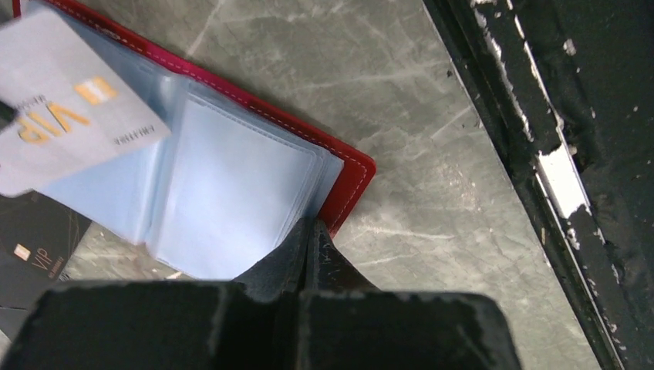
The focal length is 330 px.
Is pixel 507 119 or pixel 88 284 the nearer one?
pixel 88 284

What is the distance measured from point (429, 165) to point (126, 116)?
118mm

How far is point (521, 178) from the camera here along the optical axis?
127mm

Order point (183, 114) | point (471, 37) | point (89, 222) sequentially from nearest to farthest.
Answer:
point (471, 37) < point (183, 114) < point (89, 222)

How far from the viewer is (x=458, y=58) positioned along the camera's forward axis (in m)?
0.11

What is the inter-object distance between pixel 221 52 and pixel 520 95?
0.358 feet

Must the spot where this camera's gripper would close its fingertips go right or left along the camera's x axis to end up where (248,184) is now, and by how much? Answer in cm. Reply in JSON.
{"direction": "left", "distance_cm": 2.7}

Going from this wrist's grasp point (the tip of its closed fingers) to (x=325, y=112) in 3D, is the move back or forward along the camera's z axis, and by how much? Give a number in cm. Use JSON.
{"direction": "back", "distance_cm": 1.9}

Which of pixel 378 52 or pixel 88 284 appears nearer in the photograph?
pixel 88 284

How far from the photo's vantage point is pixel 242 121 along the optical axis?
13.0 cm

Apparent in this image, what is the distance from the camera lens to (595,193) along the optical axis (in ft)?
0.40

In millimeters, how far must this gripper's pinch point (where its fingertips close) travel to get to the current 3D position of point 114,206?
93

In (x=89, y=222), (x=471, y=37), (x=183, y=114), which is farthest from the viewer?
(x=89, y=222)

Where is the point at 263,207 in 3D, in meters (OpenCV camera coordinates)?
(-0.027, 0.009, 0.144)

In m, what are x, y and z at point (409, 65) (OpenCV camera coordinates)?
(0.029, -0.042, 0.116)

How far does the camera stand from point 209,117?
0.13 m

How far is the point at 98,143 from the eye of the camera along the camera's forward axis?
5.14 inches

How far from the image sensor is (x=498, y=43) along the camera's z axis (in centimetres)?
10.6

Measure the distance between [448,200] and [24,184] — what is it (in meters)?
0.18

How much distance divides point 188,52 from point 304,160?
62 millimetres

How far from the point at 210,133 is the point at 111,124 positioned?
36mm

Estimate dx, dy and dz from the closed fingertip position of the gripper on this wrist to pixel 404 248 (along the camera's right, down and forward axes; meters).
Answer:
(0.042, 0.011, 0.004)

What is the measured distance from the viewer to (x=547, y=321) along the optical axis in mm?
157

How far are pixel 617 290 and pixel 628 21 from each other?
10.7 centimetres

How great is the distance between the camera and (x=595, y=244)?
0.13 m

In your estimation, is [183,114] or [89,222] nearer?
[183,114]

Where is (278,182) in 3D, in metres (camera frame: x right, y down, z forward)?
(-0.019, -0.002, 0.137)
